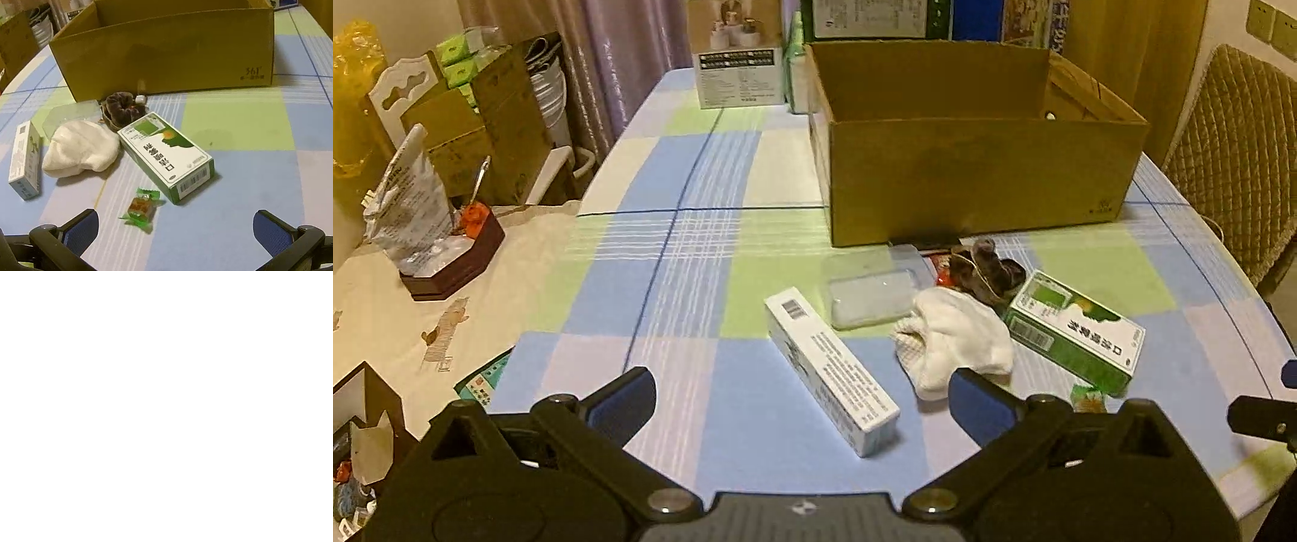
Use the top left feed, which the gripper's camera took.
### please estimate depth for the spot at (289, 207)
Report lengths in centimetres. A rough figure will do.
23

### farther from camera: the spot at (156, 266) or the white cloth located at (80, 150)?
white cloth located at (80, 150)

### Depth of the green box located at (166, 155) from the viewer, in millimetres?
268

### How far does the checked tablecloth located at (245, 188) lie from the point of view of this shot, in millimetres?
257

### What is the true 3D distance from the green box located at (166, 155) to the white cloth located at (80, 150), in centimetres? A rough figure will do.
11

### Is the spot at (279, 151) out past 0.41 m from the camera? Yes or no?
no

